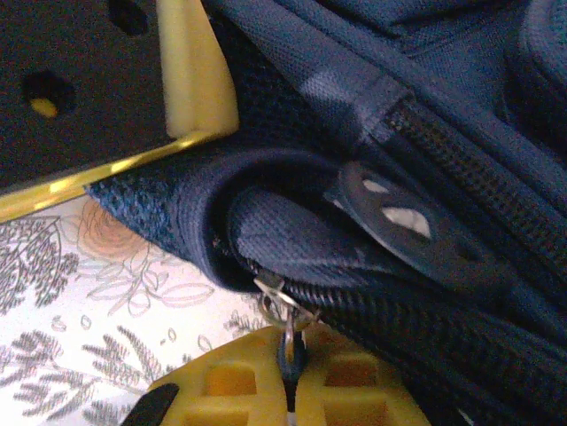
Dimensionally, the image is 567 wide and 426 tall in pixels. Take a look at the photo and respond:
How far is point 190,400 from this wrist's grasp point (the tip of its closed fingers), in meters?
0.039

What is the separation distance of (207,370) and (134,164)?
0.138 feet

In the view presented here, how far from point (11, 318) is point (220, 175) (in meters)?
0.128

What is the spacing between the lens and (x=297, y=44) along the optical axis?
7.8 centimetres

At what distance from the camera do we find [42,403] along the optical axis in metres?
0.118

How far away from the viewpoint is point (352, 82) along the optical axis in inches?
2.86

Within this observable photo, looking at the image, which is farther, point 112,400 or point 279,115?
point 112,400

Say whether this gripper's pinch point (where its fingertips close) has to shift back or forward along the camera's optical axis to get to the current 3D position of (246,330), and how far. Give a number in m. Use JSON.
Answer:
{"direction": "forward", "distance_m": 0.035}

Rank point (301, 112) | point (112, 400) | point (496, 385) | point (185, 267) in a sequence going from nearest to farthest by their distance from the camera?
point (496, 385) → point (301, 112) → point (112, 400) → point (185, 267)

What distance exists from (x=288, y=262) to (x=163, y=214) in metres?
0.026

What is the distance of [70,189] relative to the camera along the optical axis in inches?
2.50

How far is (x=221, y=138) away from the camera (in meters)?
0.076

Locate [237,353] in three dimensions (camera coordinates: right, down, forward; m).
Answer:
(-0.010, 0.030, 0.075)

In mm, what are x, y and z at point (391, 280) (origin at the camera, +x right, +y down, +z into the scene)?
(18, 11, 58)

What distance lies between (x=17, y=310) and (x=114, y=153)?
127 mm

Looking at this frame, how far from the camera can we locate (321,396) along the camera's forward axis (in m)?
0.059

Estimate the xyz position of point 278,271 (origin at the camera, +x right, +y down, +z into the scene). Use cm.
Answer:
(-0.1, 1.0, 6.1)

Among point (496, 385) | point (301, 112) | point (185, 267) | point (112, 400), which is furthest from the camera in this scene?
point (185, 267)

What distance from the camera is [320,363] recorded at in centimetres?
7.0

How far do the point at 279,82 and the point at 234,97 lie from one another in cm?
1.2

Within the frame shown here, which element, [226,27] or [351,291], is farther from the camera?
[226,27]

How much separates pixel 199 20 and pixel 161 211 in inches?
1.41

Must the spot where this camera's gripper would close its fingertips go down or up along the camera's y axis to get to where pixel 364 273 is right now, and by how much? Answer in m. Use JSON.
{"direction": "up", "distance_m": 0.025}

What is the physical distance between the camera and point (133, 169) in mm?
66

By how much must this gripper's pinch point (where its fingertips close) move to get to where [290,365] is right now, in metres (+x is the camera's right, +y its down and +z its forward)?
(0.000, -0.005, -0.024)

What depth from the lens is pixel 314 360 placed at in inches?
2.81
